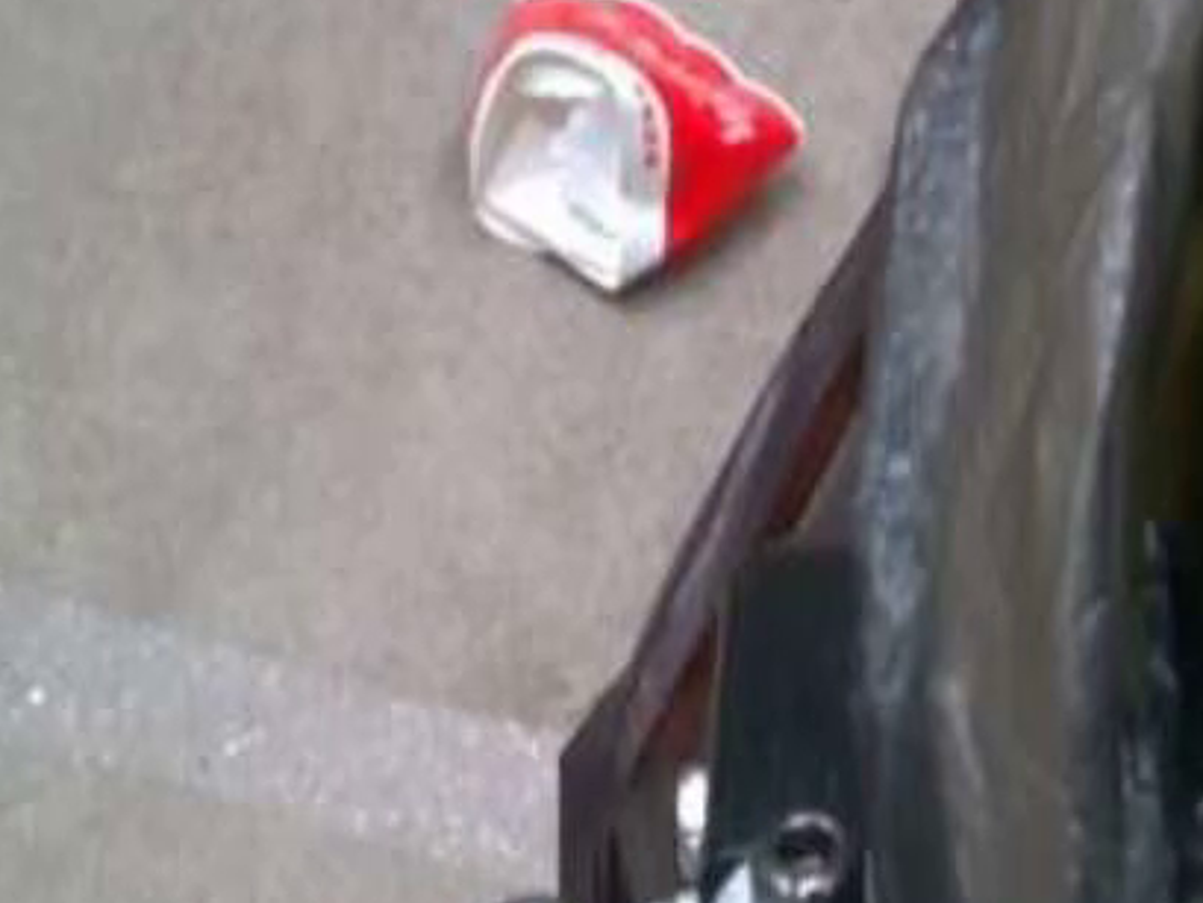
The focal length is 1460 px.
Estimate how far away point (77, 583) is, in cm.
53.4
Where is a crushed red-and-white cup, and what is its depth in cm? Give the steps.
Pixel: (625, 136)
Edge pixels: (484, 74), (740, 202)
Apparent size = sqrt((740 - 484)**2 + (202 - 74)**2) = 286 px
Physical size ~ 12.1 cm
Depth = focal length * physical size / apparent size = 1460 * 12.1 / 286 = 61.8 cm
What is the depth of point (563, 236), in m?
0.663
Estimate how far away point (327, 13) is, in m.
0.730
